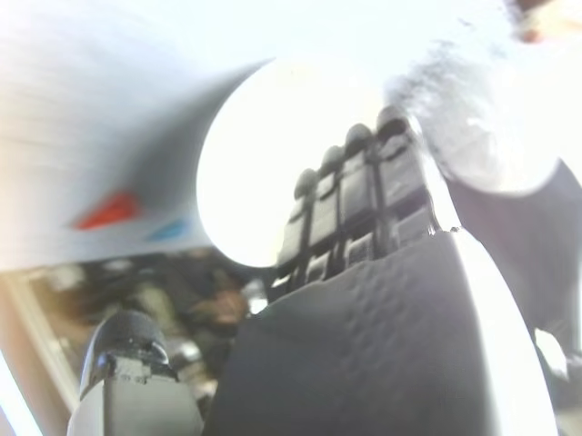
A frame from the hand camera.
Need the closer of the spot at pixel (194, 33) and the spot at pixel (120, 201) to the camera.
spot at pixel (194, 33)
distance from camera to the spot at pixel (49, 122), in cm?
14.3
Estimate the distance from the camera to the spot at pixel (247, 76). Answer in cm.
19.9
